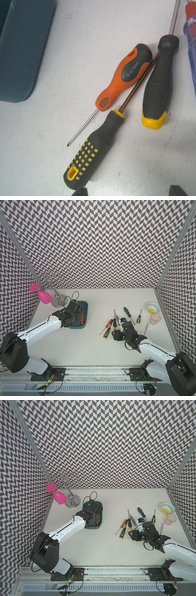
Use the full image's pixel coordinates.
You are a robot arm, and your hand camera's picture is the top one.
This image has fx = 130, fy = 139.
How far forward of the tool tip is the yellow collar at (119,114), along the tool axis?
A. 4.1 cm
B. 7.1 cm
B.
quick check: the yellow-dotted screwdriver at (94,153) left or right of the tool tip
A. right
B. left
B.
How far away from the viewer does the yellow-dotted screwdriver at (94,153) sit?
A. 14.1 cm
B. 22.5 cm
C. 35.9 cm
A.
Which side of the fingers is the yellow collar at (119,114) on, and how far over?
Left by 0.4 cm
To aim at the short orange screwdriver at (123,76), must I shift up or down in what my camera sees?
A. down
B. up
B.
